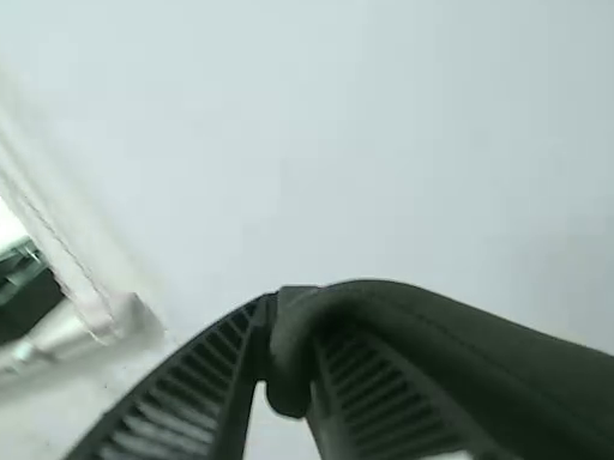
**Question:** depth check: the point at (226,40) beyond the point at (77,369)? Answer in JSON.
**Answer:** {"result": false}

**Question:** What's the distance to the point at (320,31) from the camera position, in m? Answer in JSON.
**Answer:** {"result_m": 0.437}

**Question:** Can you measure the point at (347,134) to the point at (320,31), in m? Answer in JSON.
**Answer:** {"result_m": 0.088}

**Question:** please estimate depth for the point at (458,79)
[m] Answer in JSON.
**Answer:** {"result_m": 0.444}

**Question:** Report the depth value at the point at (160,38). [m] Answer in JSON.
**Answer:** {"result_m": 0.452}

